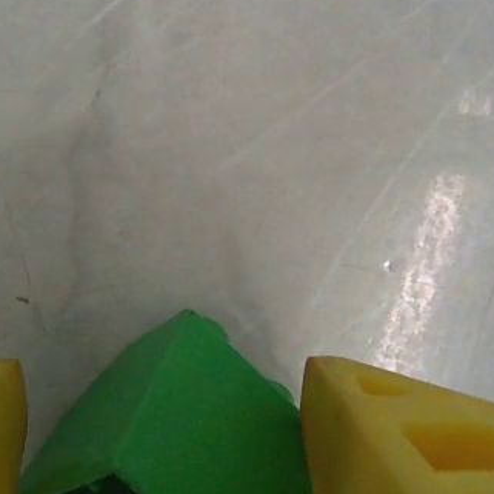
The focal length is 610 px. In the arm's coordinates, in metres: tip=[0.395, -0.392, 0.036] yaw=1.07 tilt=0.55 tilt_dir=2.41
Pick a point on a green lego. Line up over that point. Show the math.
Green lego: pixel (182, 439)
Going straight down, the gripper lands at: (163, 392)
Gap right in the picture ≈ 0.001 m
Gap up in the picture ≈ -0.003 m
Picture right, in the arm's axes = (cos(yaw), sin(yaw)) = (cos(1.07), sin(1.07)) = (0.480, 0.877)
Picture up, in the arm's axes = (-sin(yaw), cos(yaw)) = (-0.877, 0.480)
Move = gap right × picture right + gap up × picture up = 0.001 × (0.480, 0.877) + (-0.003) × (-0.877, 0.480) = (0.003, -0.001) m
Goal = tip + move = (0.395, -0.392) + (0.003, -0.001) = (0.398, -0.393) m
Distance to move = √(0.003² + (-0.001)²) = 0.003 m
Lined up to begin with (within 0.02 m)? 0.003 < 0.02, so yes
